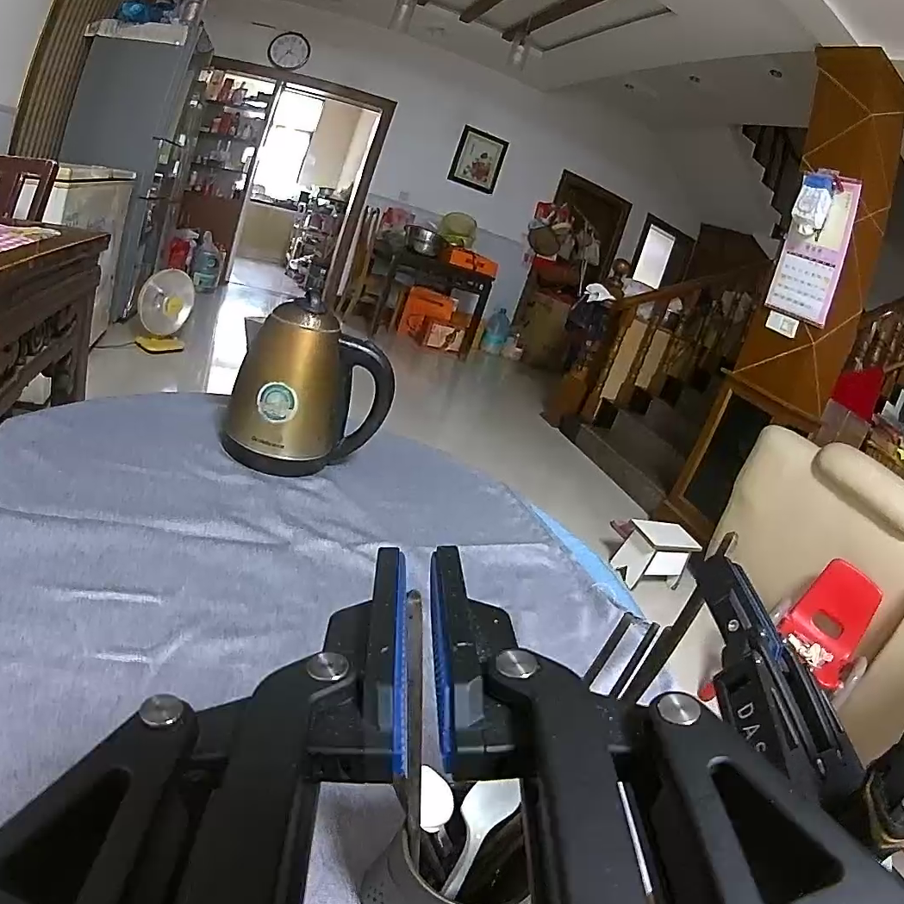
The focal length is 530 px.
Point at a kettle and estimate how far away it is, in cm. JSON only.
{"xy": [301, 391], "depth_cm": 63.9}
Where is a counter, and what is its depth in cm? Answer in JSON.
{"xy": [107, 568], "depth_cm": 40.7}
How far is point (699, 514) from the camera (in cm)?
214.9
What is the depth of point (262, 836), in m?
0.046
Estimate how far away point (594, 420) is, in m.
3.289
